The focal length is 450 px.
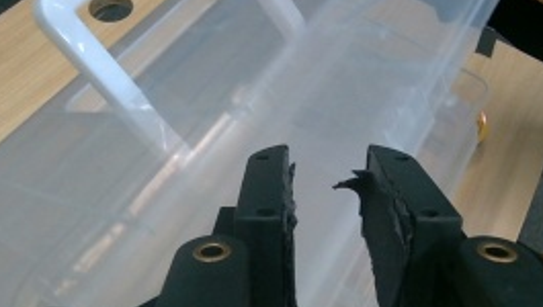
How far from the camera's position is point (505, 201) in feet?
1.439

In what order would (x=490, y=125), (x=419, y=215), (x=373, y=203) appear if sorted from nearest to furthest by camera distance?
1. (x=419, y=215)
2. (x=373, y=203)
3. (x=490, y=125)

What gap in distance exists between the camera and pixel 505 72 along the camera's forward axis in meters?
0.531

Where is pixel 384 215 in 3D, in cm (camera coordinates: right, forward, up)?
(2.5, 9.6, -1.4)

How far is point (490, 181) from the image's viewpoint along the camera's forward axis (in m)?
0.450

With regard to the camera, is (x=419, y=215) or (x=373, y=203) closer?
(x=419, y=215)

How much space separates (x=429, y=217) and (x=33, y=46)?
53.1cm

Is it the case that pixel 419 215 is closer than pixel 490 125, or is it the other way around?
pixel 419 215

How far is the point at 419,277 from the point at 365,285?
12.47 inches

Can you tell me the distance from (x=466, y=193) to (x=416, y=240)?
1.320 ft

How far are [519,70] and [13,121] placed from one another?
22.31 inches

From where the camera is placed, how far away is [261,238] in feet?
0.267

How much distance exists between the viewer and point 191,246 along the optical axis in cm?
7.7

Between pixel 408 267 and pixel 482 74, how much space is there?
514 mm

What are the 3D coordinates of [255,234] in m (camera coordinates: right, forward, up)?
(-0.003, 0.081, -0.015)

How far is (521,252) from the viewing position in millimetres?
71

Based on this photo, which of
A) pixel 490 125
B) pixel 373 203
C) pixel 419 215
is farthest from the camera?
pixel 490 125

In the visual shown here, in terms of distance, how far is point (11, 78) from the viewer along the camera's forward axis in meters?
0.482

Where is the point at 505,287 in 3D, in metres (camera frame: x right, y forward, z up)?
(0.035, 0.063, -0.020)

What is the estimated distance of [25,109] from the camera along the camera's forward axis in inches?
18.23

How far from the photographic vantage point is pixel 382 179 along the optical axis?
0.100m

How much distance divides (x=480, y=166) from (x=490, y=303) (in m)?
0.442
